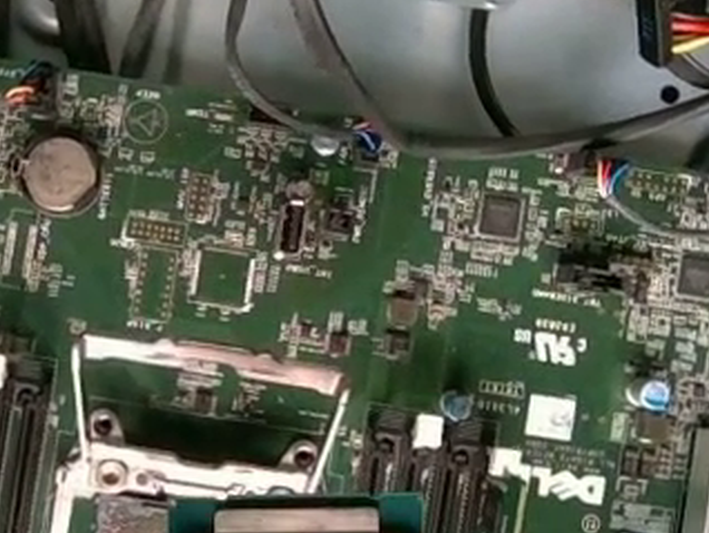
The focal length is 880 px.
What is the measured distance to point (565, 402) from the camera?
255mm

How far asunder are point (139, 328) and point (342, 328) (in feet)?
0.18

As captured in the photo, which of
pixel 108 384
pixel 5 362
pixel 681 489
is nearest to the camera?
pixel 5 362

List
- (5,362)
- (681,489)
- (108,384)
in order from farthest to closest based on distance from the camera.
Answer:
(681,489) → (108,384) → (5,362)

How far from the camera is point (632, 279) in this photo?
0.26 meters

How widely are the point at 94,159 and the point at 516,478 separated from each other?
14.6cm

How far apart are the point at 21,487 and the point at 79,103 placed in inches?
4.24

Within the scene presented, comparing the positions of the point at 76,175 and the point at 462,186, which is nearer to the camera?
the point at 76,175

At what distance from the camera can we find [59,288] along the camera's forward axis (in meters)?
0.24

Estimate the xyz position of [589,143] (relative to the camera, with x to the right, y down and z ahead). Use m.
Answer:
(0.063, -0.033, 0.249)

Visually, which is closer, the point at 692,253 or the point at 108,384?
the point at 108,384

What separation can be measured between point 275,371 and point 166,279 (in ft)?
0.13

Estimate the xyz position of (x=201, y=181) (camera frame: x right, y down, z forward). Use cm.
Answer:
(-4.3, -2.4, 24.4)

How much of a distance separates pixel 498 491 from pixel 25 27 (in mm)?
190

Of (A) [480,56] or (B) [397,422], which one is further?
(A) [480,56]

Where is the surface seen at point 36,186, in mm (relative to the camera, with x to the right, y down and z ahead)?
(-87, -22, 233)

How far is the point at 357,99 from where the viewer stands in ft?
0.69

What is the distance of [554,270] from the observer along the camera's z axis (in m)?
0.26

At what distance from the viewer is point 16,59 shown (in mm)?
256

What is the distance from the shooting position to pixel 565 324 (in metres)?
0.26

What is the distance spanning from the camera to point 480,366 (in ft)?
0.83

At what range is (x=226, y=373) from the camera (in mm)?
243

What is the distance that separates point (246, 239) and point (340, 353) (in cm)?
4.1
